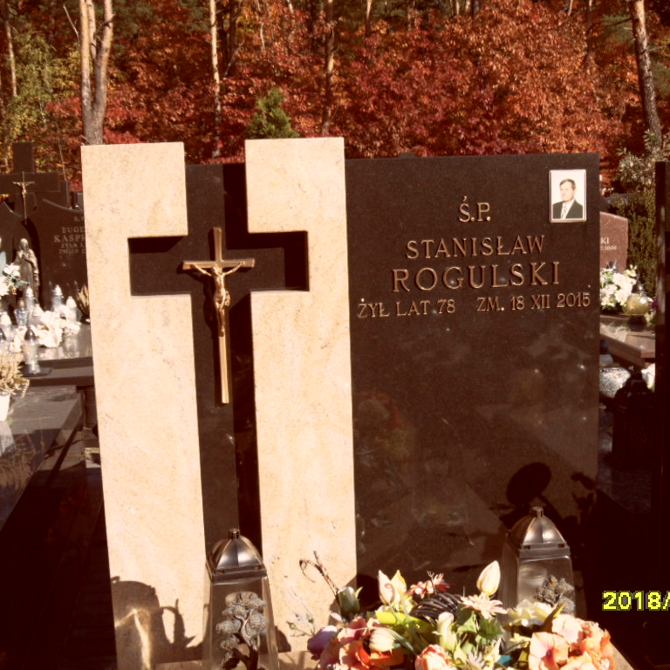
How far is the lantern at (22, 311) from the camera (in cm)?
657.2
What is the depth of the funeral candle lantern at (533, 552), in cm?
223.2
